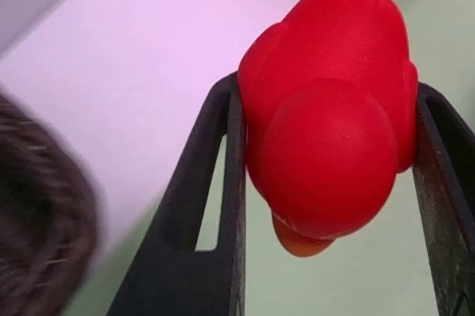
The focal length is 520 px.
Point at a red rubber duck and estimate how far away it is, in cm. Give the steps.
Position in the image: (326, 68)
Edges: (247, 125), (414, 110)
Apparent span = sqrt((414 - 247)**2 + (125 - 110)**2) = 168 px
True span ~ 3.5 cm
Depth = focal length * true span / apparent span = 520 * 3.5 / 168 = 10.8 cm
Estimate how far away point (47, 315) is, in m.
0.200
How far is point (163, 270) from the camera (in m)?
0.075
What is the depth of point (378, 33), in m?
0.110
